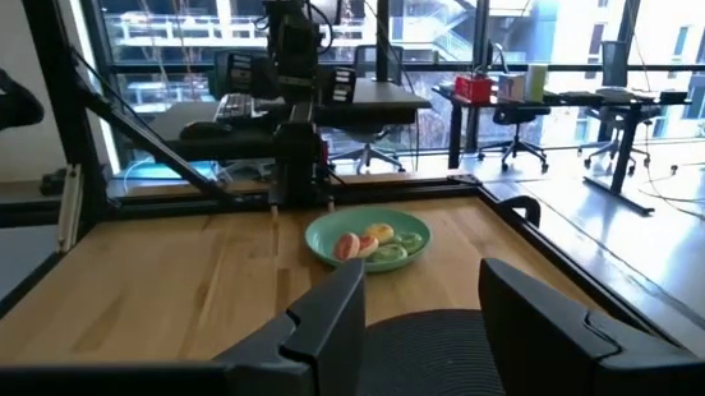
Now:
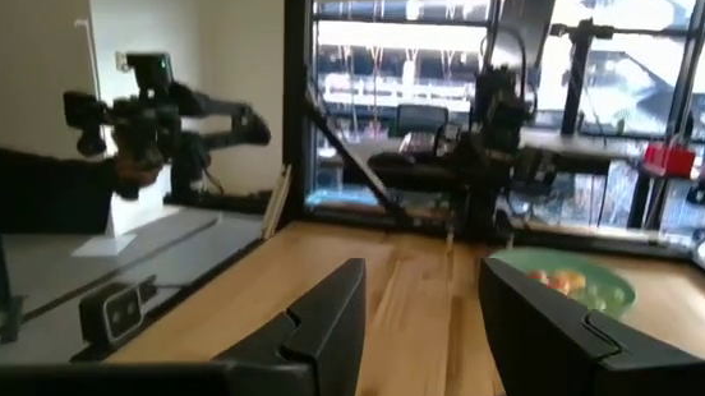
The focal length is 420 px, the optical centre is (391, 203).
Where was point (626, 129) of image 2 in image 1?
[440, 60]
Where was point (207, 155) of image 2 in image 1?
out of view
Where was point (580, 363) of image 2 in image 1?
on the gripper
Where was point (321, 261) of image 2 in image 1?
[138, 264]
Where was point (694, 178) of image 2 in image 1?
[494, 102]
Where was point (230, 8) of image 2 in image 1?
out of view
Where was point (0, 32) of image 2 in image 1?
out of view
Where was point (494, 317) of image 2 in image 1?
on the gripper
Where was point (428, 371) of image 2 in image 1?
hidden
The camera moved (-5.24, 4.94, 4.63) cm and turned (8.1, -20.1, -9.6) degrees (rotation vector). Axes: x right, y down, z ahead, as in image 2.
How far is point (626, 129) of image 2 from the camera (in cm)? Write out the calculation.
In image 1: (440, 60)
Lens distortion: small
With the camera's turn undone = (440, 60) rotated by (-8.1, 20.1, 9.6) degrees = (618, 135)
Disparity in x = 618 − 626 = -8 px, too small to triangulate
Estimated depth ≈ 342.7 cm
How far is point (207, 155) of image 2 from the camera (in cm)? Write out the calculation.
In image 1: out of view, so can't triangulate
Estimated depth ≈ 89.0 cm
